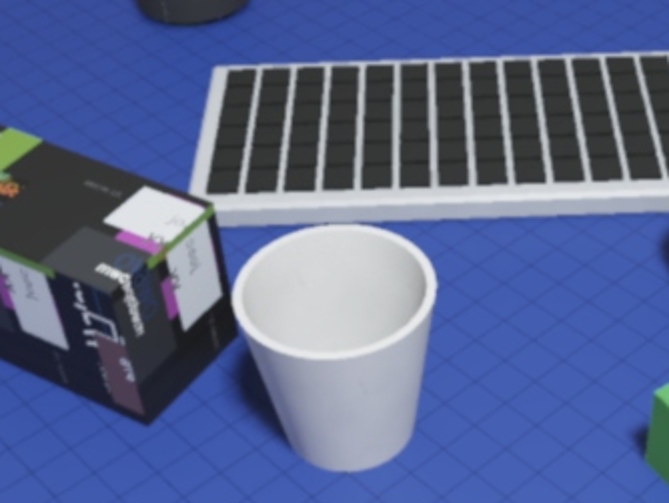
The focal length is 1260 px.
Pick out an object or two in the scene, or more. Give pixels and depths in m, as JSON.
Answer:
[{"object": "keyboard", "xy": [537, 135], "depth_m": 0.647}]

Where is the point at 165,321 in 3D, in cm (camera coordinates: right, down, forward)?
(-6.9, 2.9, 52.3)

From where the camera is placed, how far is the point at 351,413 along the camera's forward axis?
476mm

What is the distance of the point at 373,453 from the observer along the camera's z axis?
500mm

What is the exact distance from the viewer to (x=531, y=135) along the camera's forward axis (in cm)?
64.8

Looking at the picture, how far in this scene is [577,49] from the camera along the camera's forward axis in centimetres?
74.0

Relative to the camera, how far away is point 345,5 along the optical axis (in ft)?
2.620

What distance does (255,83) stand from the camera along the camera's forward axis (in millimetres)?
709

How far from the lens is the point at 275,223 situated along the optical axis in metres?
0.631

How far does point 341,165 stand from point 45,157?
0.497 feet

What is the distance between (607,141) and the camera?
638 mm

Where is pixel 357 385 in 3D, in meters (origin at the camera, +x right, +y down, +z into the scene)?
(0.008, 0.049, 0.464)
